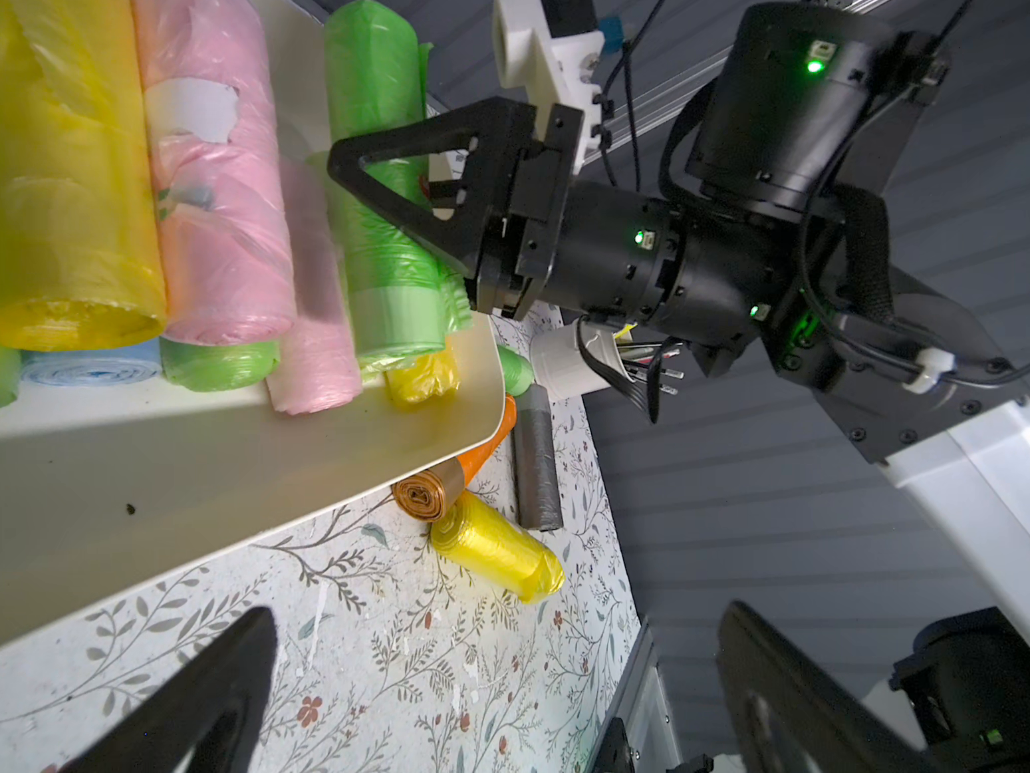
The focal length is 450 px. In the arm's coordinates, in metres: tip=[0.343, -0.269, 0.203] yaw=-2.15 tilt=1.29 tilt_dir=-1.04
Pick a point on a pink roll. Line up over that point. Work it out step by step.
Pink roll: pixel (199, 28)
Spot straight below the gripper: (113, 650)
Gap right in the picture: about -0.086 m (as if seen from straight overhead; perspective puts the point's pixel right of the landing spot)
Gap up in the picture: about 0.184 m
Picture right, in the arm's axes = (cos(yaw), sin(yaw)) = (cos(-2.15), sin(-2.15)) = (-0.547, -0.837)
Picture up, in the arm's axes = (-sin(yaw), cos(yaw)) = (0.837, -0.547)
Move = gap right * picture right + gap up * picture up = -0.086 * (-0.547, -0.837) + 0.184 * (0.837, -0.547) = (0.201, -0.029) m
Goal = tip + move = (0.343, -0.269) + (0.201, -0.029) = (0.544, -0.298) m
Length of the move = sqrt(0.201^2 + (-0.029)^2) = 0.203 m
Lined up to begin with (within 0.02 m)? 0.203 >= 0.02, so no
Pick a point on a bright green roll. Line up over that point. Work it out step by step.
Bright green roll: pixel (203, 369)
Spot straight below the gripper: (113, 650)
Gap right in the picture: about -0.020 m (as if seen from straight overhead; perspective puts the point's pixel right of the landing spot)
Gap up in the picture: about 0.100 m
Picture right, in the arm's axes = (cos(yaw), sin(yaw)) = (cos(-2.15), sin(-2.15)) = (-0.547, -0.837)
Picture up, in the arm's axes = (-sin(yaw), cos(yaw)) = (0.837, -0.547)
Move = gap right * picture right + gap up * picture up = -0.020 * (-0.547, -0.837) + 0.100 * (0.837, -0.547) = (0.095, -0.038) m
Goal = tip + move = (0.343, -0.269) + (0.095, -0.038) = (0.438, -0.307) m
Length of the move = sqrt(0.095^2 + (-0.038)^2) = 0.102 m
Lined up to begin with (within 0.02 m)? 0.102 >= 0.02, so no
